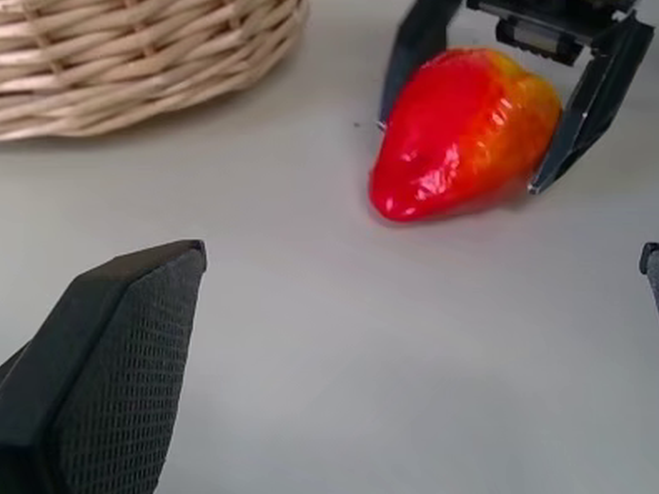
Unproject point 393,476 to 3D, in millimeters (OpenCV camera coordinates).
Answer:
(16, 56, 162)

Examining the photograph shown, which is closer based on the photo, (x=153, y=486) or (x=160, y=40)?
(x=153, y=486)

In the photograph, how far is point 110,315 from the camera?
0.238 feet

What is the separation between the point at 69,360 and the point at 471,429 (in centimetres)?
12.7

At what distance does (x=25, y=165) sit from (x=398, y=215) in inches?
5.60

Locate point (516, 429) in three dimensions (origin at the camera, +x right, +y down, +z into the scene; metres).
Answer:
(0.049, 0.048, 0.171)

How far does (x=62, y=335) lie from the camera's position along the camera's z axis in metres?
0.070

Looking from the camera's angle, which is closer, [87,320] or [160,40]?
[87,320]

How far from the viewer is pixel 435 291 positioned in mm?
209

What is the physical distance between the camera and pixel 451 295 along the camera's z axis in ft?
0.683

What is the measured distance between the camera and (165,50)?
23.5cm

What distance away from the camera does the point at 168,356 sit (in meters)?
0.090

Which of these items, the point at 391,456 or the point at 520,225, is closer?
the point at 391,456

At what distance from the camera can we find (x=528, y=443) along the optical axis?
0.553 ft

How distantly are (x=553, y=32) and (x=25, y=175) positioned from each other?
21.0cm

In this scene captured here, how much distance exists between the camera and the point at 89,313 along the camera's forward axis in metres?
0.073

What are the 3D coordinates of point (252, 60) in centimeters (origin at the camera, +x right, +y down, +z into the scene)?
(-3.0, -7.3, 25.8)

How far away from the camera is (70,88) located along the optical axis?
0.235 m

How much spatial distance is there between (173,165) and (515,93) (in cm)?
12.8

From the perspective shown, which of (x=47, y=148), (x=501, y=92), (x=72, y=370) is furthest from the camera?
(x=47, y=148)

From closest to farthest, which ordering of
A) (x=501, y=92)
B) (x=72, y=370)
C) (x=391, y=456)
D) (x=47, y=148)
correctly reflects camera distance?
(x=72, y=370)
(x=391, y=456)
(x=501, y=92)
(x=47, y=148)

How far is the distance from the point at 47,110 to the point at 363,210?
11.7 centimetres

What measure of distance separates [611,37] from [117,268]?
0.699ft
